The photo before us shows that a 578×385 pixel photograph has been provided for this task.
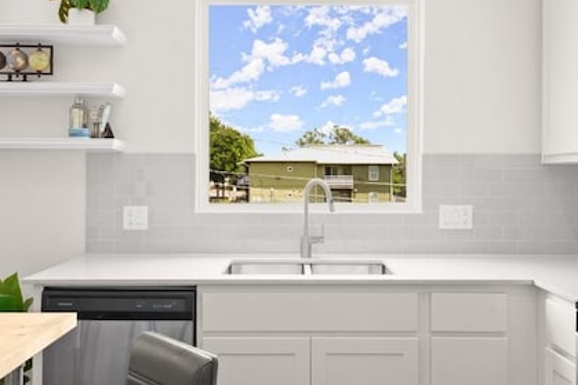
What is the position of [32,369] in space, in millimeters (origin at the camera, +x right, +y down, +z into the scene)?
(-1003, 690, 2728)

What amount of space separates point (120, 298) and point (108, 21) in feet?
4.52

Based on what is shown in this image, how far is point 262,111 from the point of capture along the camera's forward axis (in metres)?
3.40

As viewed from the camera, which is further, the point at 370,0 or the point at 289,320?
the point at 370,0

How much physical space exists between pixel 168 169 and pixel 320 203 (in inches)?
29.5

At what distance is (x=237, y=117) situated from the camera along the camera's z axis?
3406mm

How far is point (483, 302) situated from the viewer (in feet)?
8.60

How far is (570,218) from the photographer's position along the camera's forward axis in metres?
3.27

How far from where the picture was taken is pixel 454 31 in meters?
3.26

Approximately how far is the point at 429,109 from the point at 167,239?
1385 mm

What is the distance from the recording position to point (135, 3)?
3.26 meters

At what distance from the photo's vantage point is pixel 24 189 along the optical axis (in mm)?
3278

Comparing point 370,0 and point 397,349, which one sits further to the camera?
point 370,0

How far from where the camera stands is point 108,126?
3186mm

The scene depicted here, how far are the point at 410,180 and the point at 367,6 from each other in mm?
875

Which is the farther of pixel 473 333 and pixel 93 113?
pixel 93 113

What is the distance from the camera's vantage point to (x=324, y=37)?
133 inches

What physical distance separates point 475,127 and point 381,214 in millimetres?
606

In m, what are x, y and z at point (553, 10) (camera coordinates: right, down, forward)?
(1.18, -0.81, 3.06)

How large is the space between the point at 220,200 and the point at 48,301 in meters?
1.05

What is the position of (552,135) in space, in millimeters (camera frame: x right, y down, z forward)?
(1179, -253, 3094)
